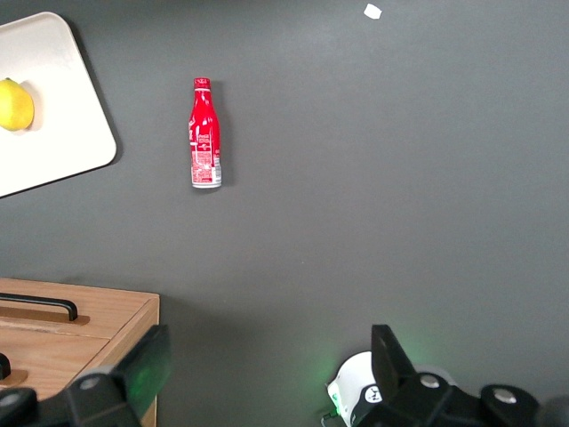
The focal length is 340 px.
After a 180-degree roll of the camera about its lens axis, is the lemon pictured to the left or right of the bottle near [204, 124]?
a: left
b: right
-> b
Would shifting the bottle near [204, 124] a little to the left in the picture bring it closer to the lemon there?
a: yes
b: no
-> a
